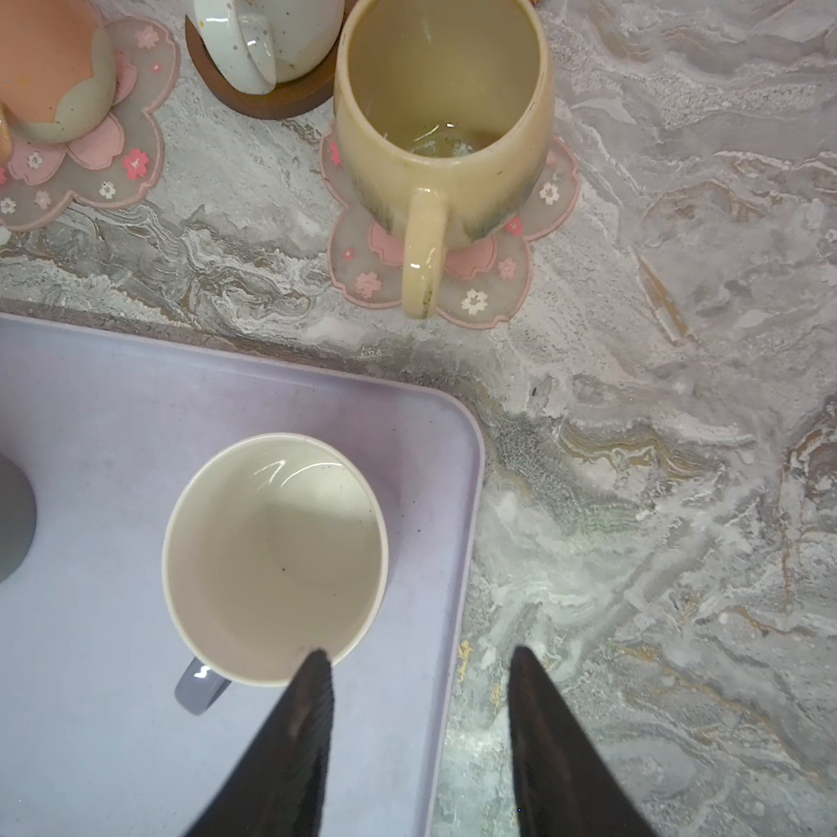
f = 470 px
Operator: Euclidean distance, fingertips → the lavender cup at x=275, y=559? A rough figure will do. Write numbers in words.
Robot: Eighteen centimetres
